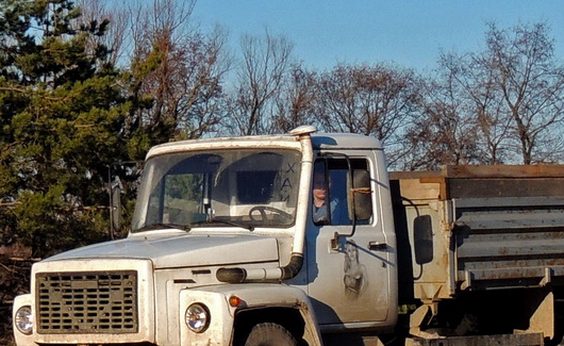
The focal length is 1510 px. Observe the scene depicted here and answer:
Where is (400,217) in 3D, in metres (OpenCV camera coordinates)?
(1.05, 0.39, 13.30)

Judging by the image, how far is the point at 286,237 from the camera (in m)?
12.4

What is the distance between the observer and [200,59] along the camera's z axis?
51.8 metres

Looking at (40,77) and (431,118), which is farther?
(431,118)

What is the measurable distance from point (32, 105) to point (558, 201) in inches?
568

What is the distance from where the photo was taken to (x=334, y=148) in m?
12.9

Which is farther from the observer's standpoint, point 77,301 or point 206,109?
point 206,109

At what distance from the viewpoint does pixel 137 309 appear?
1155cm

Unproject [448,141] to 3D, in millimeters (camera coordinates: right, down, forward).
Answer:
(5960, -1143, 53912)

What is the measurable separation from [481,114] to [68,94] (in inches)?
1122

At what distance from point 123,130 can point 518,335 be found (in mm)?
15548

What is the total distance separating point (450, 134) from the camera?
177ft

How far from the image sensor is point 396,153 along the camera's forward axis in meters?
55.6

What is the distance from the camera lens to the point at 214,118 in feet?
168

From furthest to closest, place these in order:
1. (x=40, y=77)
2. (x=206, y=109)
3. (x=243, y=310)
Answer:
(x=206, y=109) → (x=40, y=77) → (x=243, y=310)

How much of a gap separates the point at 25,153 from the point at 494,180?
45.6 feet

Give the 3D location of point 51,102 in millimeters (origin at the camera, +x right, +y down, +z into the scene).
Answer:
(-4000, -1219, 26425)

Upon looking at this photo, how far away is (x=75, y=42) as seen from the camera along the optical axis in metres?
28.0

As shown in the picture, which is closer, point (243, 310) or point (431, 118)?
point (243, 310)

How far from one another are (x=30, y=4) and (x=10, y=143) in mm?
3207

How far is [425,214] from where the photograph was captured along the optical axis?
43.2 ft

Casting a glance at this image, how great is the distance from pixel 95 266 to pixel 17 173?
48.4 ft

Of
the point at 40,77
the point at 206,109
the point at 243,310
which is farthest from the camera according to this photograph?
the point at 206,109
